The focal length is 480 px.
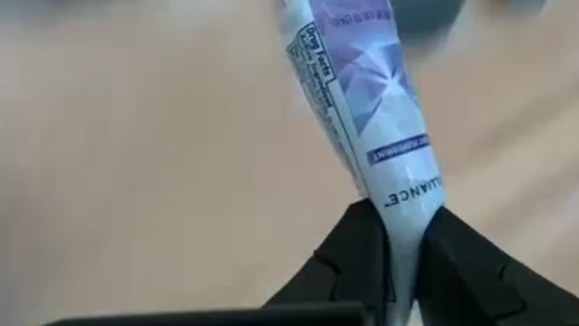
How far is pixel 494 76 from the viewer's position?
255mm

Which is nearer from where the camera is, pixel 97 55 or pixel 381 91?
pixel 381 91

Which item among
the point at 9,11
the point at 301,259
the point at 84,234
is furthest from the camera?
the point at 301,259

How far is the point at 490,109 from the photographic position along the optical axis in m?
0.26

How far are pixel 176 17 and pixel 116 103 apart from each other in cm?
4.4

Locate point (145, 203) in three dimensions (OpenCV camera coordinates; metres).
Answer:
(-0.063, 0.017, 0.225)

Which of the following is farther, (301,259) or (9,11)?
(301,259)

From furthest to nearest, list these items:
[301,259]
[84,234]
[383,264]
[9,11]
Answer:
1. [301,259]
2. [84,234]
3. [9,11]
4. [383,264]

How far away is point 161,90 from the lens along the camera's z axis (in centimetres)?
21.4

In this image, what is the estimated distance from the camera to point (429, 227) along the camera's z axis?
0.287 ft

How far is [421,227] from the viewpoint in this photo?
8.8cm

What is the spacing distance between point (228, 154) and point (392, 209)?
148mm

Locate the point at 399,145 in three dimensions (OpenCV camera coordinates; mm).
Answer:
(20, -3, 88)

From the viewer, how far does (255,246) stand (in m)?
0.24

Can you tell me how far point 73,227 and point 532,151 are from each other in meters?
0.25

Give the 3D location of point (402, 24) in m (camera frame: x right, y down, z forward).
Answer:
(0.057, -0.069, 0.233)

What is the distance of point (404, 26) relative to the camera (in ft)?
0.77

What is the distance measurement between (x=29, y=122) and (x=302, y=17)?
0.15 metres

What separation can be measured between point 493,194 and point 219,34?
0.18 m

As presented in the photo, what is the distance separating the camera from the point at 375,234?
0.277ft

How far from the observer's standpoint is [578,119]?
0.28 m

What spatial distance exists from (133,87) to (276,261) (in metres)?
0.11

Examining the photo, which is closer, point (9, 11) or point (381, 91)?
point (381, 91)
